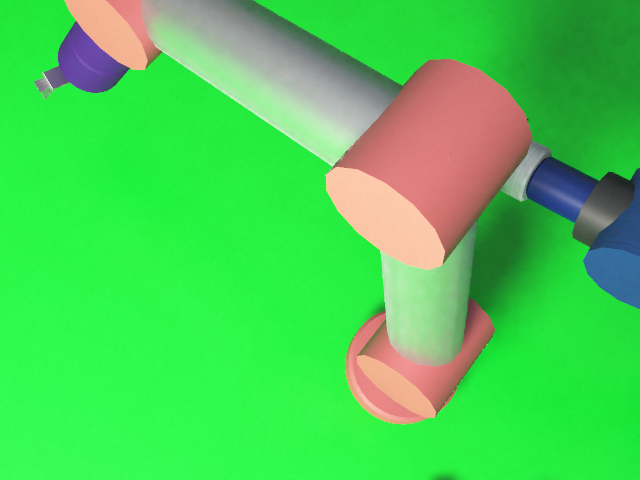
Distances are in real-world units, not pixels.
Euclidean point (284, 395)–point (581, 121): 57cm
farthest of point (581, 121) and point (395, 403): Point (581, 121)
point (306, 247) depth (from camera): 111cm
